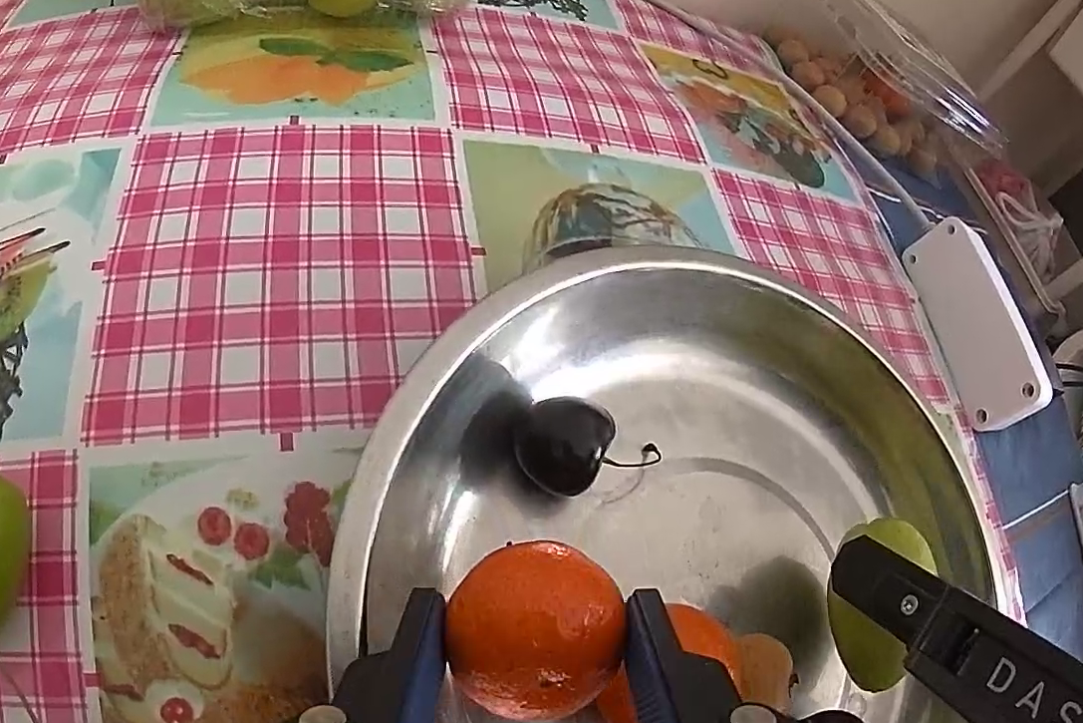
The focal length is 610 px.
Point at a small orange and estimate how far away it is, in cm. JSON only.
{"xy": [536, 628], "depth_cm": 10.6}
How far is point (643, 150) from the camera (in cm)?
24.7
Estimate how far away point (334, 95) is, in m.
0.204
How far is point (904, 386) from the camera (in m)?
0.199
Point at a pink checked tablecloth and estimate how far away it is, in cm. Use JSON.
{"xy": [254, 244], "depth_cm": 17.2}
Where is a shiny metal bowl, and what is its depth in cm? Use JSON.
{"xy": [690, 294], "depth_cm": 18.7}
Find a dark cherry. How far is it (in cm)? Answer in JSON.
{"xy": [563, 449], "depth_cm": 16.0}
